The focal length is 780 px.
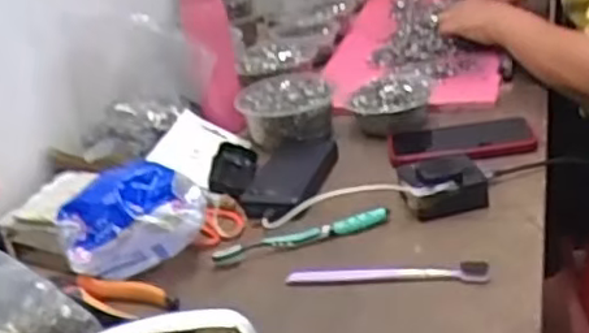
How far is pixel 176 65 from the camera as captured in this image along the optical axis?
3.470 feet

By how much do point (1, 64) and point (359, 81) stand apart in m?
0.509

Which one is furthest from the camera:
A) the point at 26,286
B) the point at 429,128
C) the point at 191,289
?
the point at 429,128

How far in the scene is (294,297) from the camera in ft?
2.327

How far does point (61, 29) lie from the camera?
3.303ft

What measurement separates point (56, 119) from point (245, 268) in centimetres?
44.1

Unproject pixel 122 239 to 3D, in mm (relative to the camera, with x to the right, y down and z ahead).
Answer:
(-166, 71, 741)

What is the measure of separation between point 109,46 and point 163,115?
0.375 ft

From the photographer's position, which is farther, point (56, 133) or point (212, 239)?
point (56, 133)

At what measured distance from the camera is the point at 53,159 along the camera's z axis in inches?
38.97

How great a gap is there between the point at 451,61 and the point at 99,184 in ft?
2.016

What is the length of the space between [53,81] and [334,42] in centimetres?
48.2

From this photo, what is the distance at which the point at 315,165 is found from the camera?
96.5 cm

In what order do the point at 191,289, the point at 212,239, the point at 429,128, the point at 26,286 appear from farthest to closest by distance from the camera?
the point at 429,128
the point at 212,239
the point at 191,289
the point at 26,286

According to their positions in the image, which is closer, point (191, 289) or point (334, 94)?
point (191, 289)

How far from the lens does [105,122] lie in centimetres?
103.2

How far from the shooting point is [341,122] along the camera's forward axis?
980 millimetres

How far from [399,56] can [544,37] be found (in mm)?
221

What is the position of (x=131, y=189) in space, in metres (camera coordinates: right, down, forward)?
(-0.157, 0.022, 0.745)

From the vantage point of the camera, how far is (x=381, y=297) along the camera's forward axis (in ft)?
2.288

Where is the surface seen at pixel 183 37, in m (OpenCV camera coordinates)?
(-0.152, -0.177, 1.063)

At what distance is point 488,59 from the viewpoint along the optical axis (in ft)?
3.653
